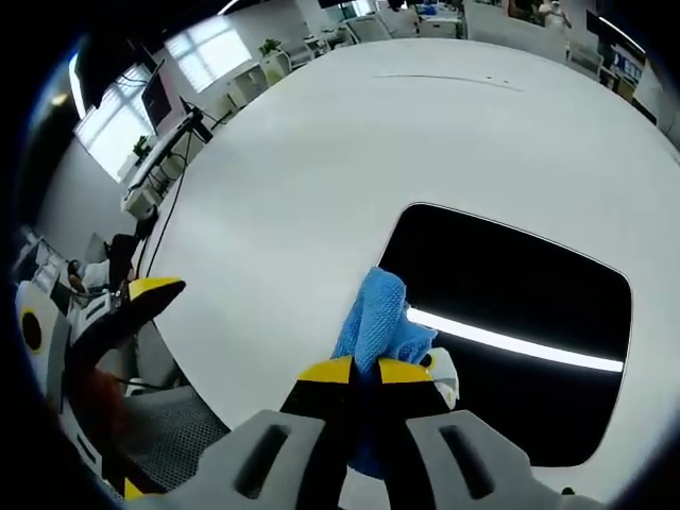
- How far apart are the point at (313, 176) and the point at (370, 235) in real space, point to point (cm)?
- ~11.1 cm.
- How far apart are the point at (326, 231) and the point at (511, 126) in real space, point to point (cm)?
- ~27.1 cm.
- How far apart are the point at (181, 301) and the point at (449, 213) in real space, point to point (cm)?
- ~31.4 cm.
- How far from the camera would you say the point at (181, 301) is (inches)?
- ~8.7 in.
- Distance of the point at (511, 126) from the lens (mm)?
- ~196 mm.
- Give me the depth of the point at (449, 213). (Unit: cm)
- ~16.1 cm.
